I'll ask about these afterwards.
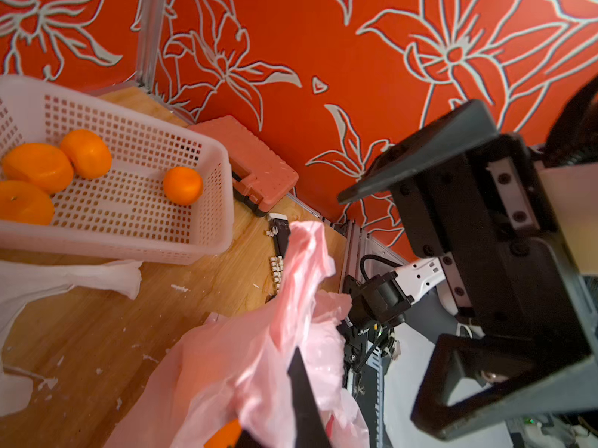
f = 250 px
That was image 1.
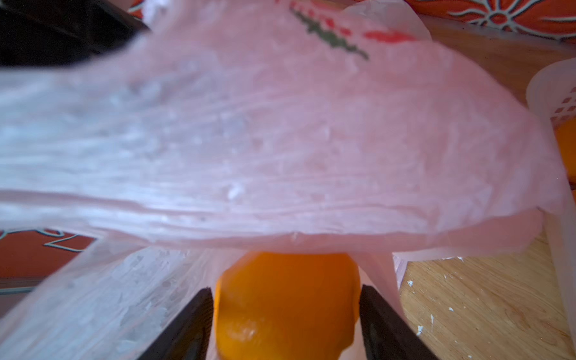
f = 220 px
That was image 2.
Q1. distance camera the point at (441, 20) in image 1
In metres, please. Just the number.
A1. 0.502

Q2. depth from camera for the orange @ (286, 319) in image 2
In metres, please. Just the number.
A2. 0.082

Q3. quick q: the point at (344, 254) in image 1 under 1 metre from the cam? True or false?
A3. True.

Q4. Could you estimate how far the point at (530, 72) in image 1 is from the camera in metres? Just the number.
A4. 0.517

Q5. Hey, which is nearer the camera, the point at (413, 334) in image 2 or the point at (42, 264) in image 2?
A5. point at (413, 334) in image 2

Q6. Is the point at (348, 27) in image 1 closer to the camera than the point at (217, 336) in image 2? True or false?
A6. False.

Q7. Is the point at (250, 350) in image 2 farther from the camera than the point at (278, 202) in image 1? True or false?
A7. False.

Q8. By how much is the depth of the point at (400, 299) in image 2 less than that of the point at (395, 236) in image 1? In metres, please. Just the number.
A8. 0.508

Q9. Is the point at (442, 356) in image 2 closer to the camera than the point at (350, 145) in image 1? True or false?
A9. True.

